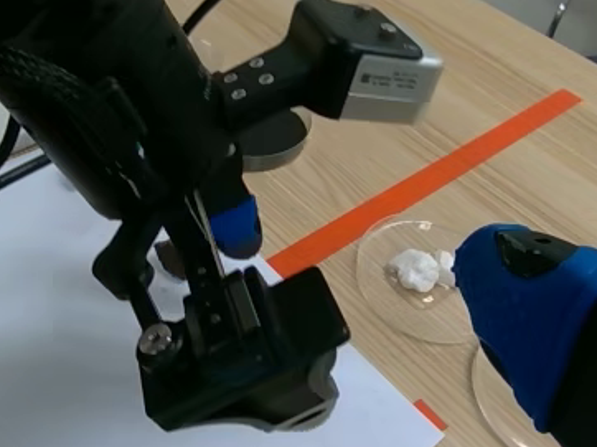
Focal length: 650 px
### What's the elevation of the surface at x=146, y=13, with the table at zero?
0.200 meters.

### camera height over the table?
0.295 meters.

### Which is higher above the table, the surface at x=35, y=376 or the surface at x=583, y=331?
The surface at x=583, y=331.

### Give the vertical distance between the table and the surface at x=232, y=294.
0.139 meters.

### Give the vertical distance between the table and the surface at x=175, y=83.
0.182 meters.

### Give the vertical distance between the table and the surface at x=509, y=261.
0.220 meters.

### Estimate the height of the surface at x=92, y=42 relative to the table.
0.200 meters.

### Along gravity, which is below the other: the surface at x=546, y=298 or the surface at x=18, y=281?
The surface at x=18, y=281.

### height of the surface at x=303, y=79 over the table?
0.174 meters.

